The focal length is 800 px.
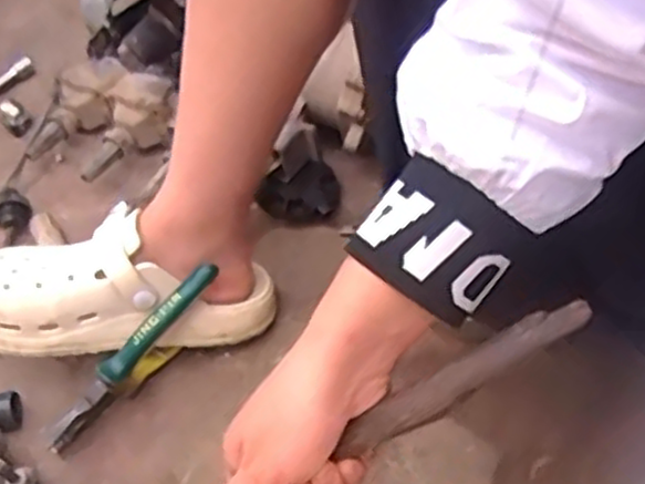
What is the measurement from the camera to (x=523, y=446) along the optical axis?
62.5 cm

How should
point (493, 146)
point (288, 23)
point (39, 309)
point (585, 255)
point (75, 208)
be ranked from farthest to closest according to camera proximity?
point (75, 208)
point (39, 309)
point (288, 23)
point (585, 255)
point (493, 146)

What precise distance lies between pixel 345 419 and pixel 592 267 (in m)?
0.16

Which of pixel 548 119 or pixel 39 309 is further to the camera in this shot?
pixel 39 309

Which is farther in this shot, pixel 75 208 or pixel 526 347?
pixel 75 208

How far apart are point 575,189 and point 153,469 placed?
0.39 m

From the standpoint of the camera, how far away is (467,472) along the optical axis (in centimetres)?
61.5

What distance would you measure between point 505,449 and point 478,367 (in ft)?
0.90

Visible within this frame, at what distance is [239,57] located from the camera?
52.0cm

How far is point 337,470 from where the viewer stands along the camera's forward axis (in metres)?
0.40

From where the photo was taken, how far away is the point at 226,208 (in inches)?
24.05

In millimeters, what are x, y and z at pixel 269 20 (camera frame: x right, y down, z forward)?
(-33, -139, 501)

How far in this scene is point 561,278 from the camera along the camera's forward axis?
43.8 centimetres

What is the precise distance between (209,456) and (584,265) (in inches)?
13.15

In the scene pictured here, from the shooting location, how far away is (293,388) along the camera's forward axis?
1.267 ft

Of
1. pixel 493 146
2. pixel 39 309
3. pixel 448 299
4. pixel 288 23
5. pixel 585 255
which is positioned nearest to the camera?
pixel 493 146

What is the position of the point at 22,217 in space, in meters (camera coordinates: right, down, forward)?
(-0.291, -0.024, 0.773)

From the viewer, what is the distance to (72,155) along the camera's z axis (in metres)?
0.87

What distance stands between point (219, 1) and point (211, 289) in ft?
0.80

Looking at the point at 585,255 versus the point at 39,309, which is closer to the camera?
the point at 585,255

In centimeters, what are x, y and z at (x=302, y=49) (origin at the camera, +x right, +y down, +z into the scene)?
(-1.3, -12.6, 52.3)

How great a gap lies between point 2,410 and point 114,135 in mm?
302

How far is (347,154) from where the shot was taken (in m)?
0.81
